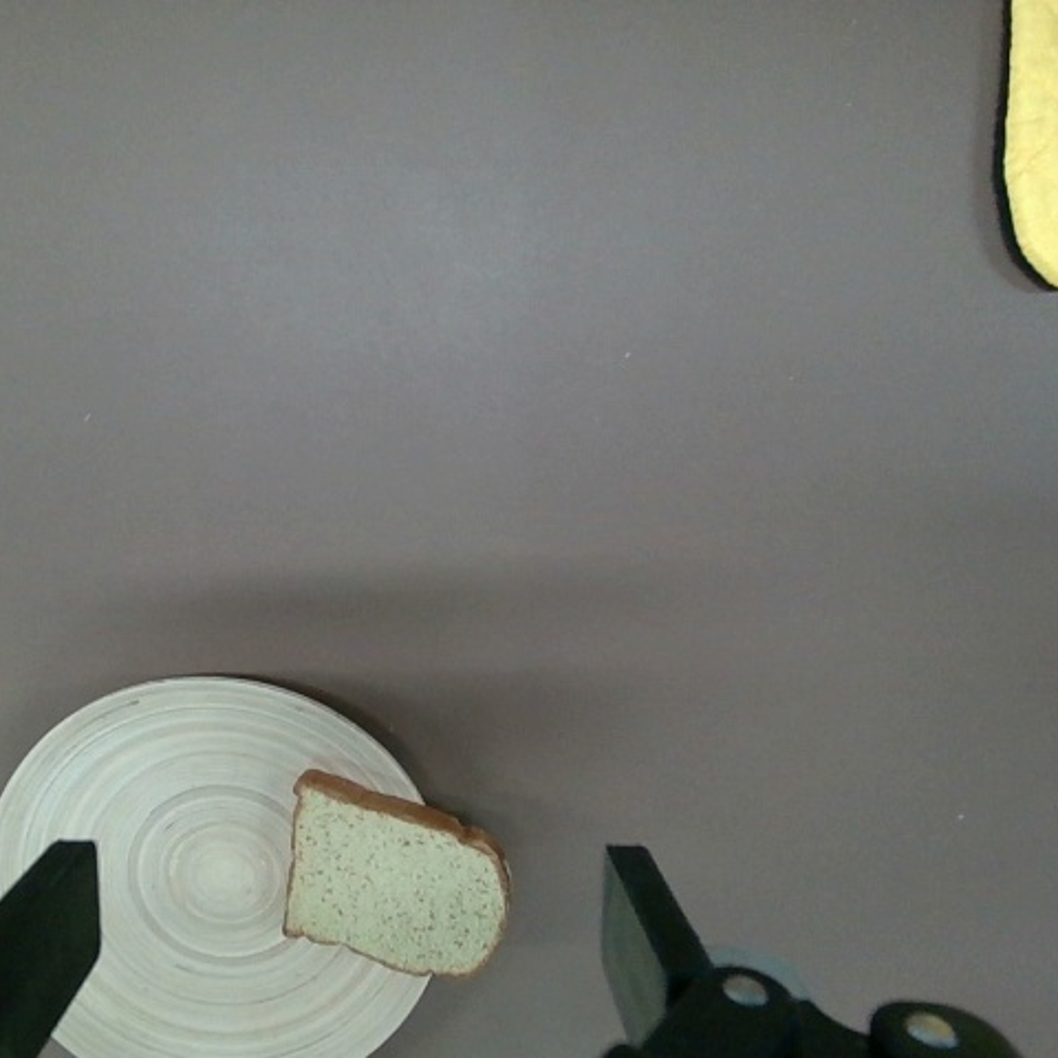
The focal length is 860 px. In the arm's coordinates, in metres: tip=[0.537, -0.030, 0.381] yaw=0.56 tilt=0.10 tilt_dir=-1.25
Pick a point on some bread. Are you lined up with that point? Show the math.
Bread: at (393, 882)
Where the gripper would land: (406, 522)
Offset right in the image ≈ -0.011 m
Offset up in the image ≈ -0.216 m
Image right, in the arm's axes = (cos(yaw), sin(yaw)) = (cos(0.56), sin(0.56)) = (0.847, 0.531)
Image up, in the arm's axes = (-sin(yaw), cos(yaw)) = (-0.531, 0.847)
Move = offset right × image right + offset up × image up = -0.011 × (0.847, 0.531) + (-0.216) × (-0.531, 0.847) = (0.105, -0.189) m
New position = tip + move = (0.537, -0.030) + (0.105, -0.189) = (0.642, -0.219) m
Distance to move = √(0.105² + (-0.189)²) = 0.216 m
Lined up (within 0.02 m)? 0.216 ≥ 0.02, so no
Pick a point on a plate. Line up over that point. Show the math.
Plate: at (173, 772)
Where the gripper would land: (406, 522)
Offset right in the image ≈ -0.155 m
Offset up in the image ≈ -0.161 m
Image right, in the arm's axes = (cos(yaw), sin(yaw)) = (cos(0.56), sin(0.56)) = (0.847, 0.531)
Image up, in the arm's axes = (-sin(yaw), cos(yaw)) = (-0.531, 0.847)
Move = offset right × image right + offset up × image up = -0.155 × (0.847, 0.531) + (-0.161) × (-0.531, 0.847) = (-0.046, -0.219) m
New position = tip + move = (0.537, -0.030) + (-0.046, -0.219) = (0.491, -0.249) m
Distance to move = √((-0.046)² + (-0.219)²) = 0.224 m
Already lined up (within 0.02 m)? 0.224 ≥ 0.02, so no
